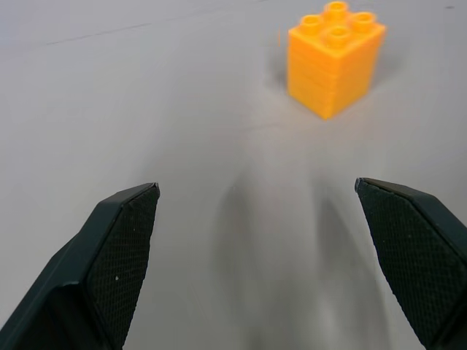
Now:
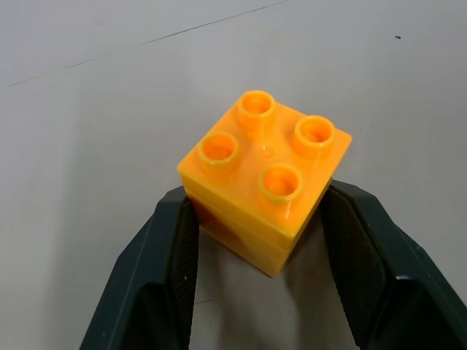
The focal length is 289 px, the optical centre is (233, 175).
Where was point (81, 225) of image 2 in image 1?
[208, 97]
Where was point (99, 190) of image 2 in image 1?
[220, 82]
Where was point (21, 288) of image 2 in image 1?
[173, 120]
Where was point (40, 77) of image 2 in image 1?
[185, 25]
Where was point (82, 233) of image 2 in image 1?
[209, 101]
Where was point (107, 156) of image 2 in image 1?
[227, 67]
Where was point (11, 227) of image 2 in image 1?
[168, 95]
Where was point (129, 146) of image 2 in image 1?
[241, 63]
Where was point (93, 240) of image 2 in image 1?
[215, 104]
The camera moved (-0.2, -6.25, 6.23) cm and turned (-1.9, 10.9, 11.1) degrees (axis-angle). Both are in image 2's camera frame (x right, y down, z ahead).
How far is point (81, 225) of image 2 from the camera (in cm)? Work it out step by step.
Same point in image 1: (208, 97)
Lens distortion: small
Without the rotation = (208, 97) rotated by (1.9, -10.9, -11.1) degrees = (134, 95)
Shift in y = 95 - 225 = -130 px
Pixels from centre = 95 - 175 = -80 px
Depth = (focal length * move down - pixels from centre * move ahead) / shift = (289 * (-6.25) - (-80) * 6.23) / (-130) = (-1806.25 - (-498.4)) / (-130) = -1307.85 / (-130) = 10.1 cm
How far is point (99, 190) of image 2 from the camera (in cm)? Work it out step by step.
Same point in image 1: (220, 82)
Lens distortion: small
Without the rotation = (220, 82) rotated by (1.9, -10.9, -11.1) degrees = (144, 78)
Shift in y = 78 - 190 = -112 px
Pixels from centre = 78 - 175 = -97 px
Depth = (focal length * move down - pixels from centre * move ahead) / shift = (289 * (-6.25) - (-97) * 6.23) / (-112) = (-1806.25 - (-604.31)) / (-112) = -1201.94 / (-112) = 10.7 cm
